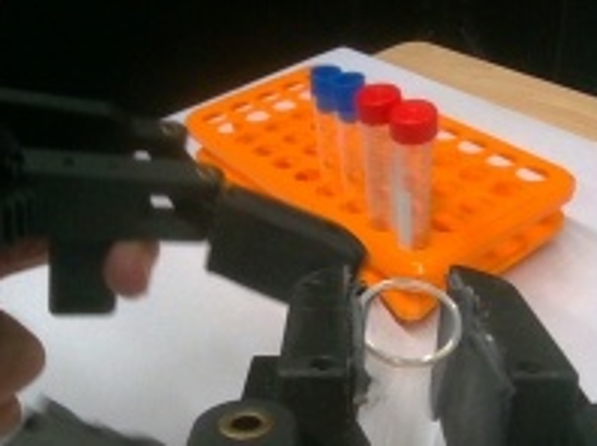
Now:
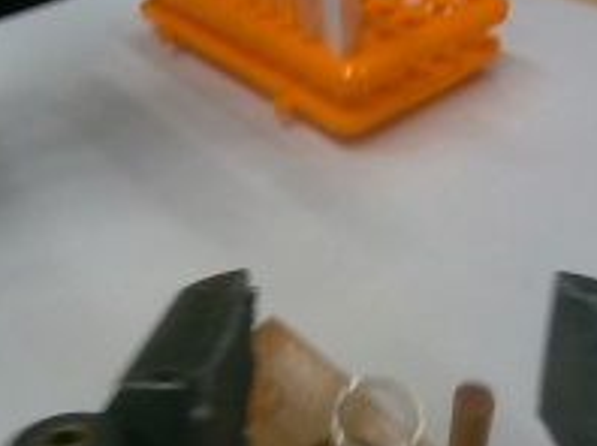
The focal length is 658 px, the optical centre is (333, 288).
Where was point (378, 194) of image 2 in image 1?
hidden
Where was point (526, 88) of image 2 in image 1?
[590, 262]
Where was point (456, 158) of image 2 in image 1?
hidden
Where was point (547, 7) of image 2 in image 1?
out of view
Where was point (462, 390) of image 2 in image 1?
out of view
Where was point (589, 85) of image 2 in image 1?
out of view
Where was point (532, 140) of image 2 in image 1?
out of view
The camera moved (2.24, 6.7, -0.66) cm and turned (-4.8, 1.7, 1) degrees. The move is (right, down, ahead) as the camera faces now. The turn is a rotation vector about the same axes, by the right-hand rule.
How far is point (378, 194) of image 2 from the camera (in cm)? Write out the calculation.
Match in image 1: hidden, so can't triangulate
Depth ~ 32.1 cm
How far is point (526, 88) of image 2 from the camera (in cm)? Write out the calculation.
Match in image 1: (590, 262)
Lens distortion: small
With the camera's turn undone = (590, 262) rotated by (4.8, -1.7, -1) degrees = (569, 203)
Shift in y = 203 - 88 = 115 px
Pixels from centre = 203 - 288 = -85 px
Depth = (focal length * move down - pixels from centre * move ahead) / shift = (658 * 6.7 - (-85) * (-0.66)) / 115 = (4408.6 - 56.1) / 115 = 4352.5 / 115 = 37.8 cm
